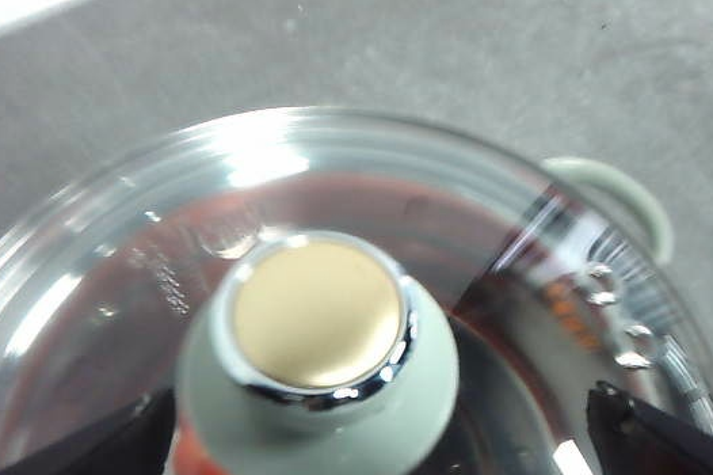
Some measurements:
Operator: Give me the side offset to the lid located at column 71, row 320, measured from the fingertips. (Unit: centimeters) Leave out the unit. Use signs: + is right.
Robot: -11.0
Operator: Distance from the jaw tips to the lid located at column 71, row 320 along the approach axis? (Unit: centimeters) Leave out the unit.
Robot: 8.3
